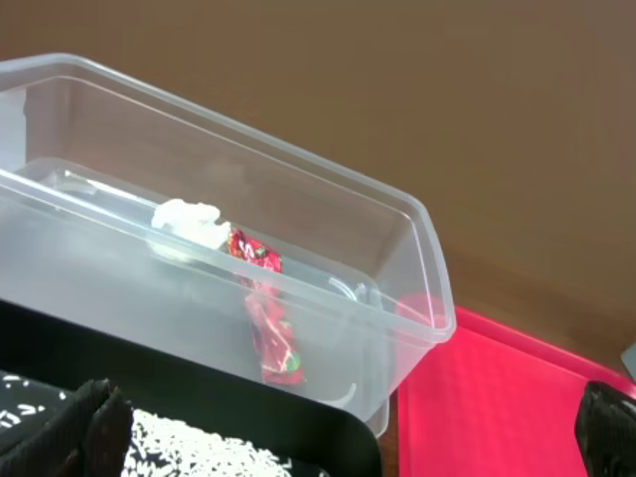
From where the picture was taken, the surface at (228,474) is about 25.0 cm away.
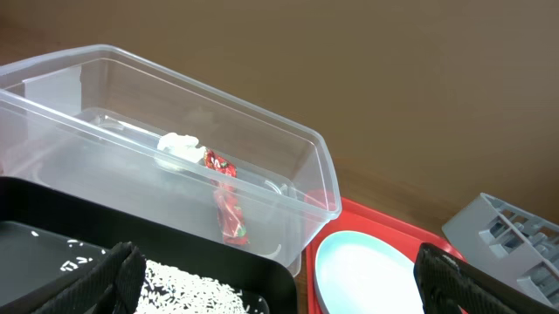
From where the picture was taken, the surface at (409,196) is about 63.1 cm away.
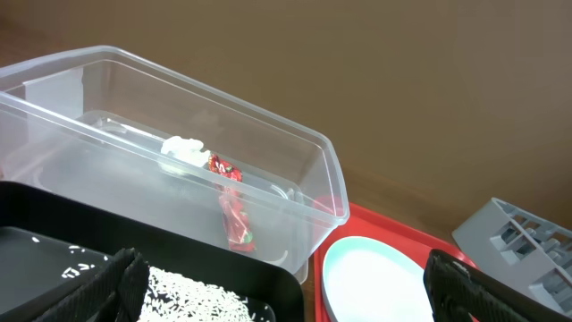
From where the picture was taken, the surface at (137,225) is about 23.8 cm away.
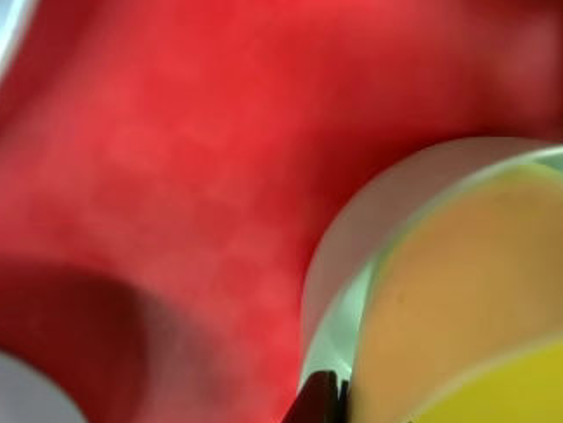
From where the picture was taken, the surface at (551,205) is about 9.4 cm away.
